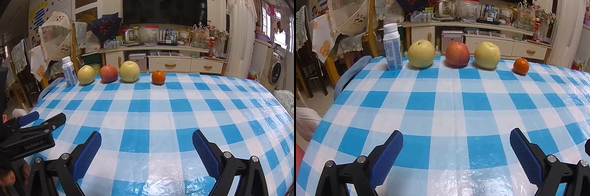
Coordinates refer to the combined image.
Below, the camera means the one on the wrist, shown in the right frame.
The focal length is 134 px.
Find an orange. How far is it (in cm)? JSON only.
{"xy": [521, 66], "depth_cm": 36.2}
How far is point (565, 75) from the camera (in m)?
0.413
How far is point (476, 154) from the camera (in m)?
0.178
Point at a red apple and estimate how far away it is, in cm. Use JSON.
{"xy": [457, 57], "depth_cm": 35.8}
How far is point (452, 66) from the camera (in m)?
0.392
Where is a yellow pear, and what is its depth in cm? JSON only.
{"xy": [421, 56], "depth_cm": 34.3}
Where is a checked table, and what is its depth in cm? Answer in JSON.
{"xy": [458, 101], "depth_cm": 26.9}
